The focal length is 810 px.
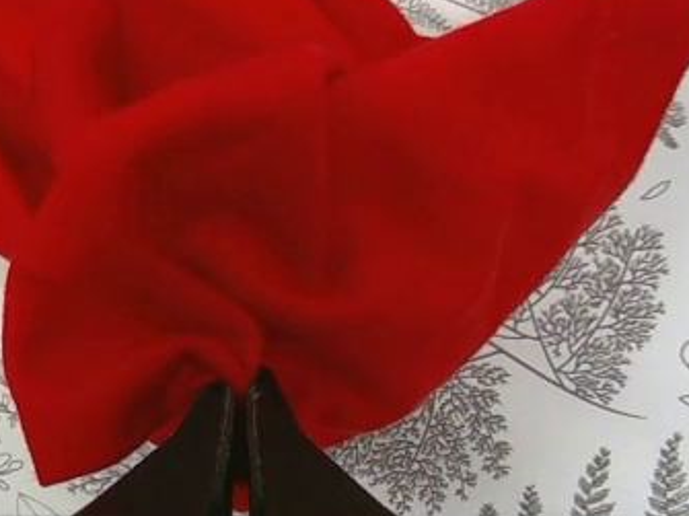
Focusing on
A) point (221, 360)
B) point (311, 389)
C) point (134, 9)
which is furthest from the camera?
point (134, 9)

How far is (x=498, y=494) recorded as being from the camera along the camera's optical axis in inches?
8.54

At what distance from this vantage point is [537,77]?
17.2 centimetres

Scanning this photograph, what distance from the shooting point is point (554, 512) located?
0.713ft

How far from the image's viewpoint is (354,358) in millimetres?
164

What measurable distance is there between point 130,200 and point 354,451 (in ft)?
0.328

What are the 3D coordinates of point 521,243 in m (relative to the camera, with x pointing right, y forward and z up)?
(0.036, 0.173, 0.003)

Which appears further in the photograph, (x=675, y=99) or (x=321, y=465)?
(x=675, y=99)

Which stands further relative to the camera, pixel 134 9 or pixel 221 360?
pixel 134 9

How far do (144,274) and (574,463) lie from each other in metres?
0.127

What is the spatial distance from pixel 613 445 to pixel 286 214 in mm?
111

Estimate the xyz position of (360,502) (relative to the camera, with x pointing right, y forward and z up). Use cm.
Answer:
(0.2, 8.6, -2.6)

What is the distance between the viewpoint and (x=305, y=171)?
16.1cm

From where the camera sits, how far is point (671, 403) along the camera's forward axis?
21.2 centimetres

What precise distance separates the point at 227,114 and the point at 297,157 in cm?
1.6

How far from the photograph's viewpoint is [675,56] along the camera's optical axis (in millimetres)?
179

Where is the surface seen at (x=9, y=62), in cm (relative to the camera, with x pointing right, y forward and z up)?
(-7.8, 18.1, 4.6)

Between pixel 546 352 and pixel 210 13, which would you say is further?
pixel 546 352

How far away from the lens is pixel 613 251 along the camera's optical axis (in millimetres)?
207

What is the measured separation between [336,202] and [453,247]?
0.025 metres

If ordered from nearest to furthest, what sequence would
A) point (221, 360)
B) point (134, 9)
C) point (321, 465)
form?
point (321, 465), point (221, 360), point (134, 9)

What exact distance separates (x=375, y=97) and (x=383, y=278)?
36mm

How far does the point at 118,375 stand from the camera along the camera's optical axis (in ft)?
0.498
